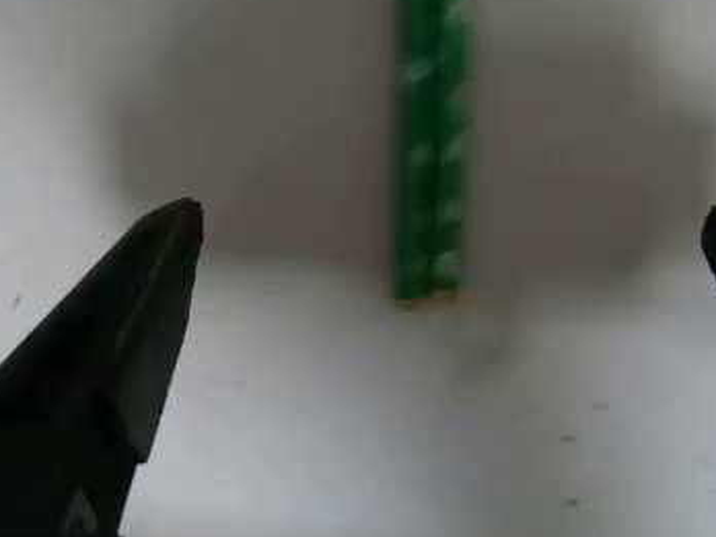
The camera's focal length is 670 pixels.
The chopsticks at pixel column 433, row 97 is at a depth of 13 cm.
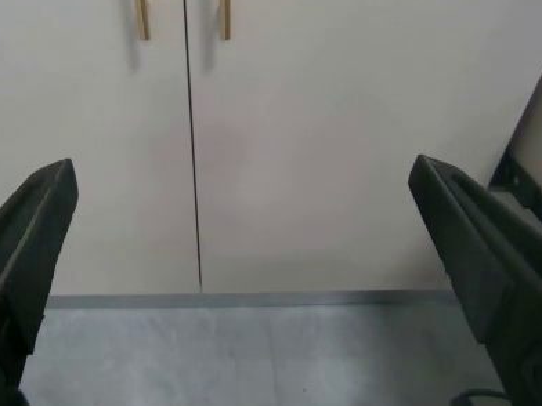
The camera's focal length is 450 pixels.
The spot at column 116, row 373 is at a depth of 75 cm.
